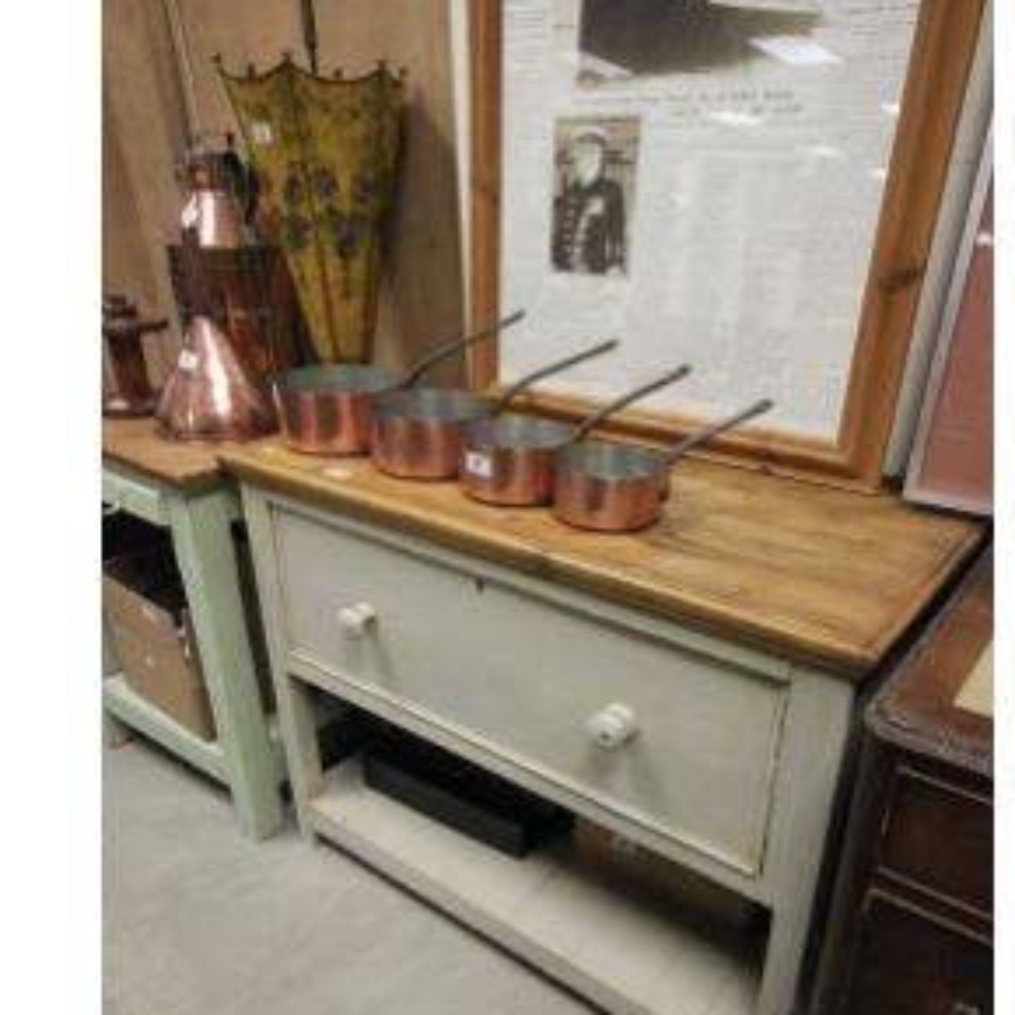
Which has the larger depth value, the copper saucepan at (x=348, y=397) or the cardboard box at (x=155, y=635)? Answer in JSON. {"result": "cardboard box"}
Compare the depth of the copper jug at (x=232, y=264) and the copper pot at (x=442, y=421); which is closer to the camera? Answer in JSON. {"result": "copper pot"}
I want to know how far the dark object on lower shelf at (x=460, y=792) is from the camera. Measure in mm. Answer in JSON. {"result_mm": 1402}
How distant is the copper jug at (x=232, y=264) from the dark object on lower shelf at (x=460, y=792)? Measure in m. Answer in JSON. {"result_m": 0.766}
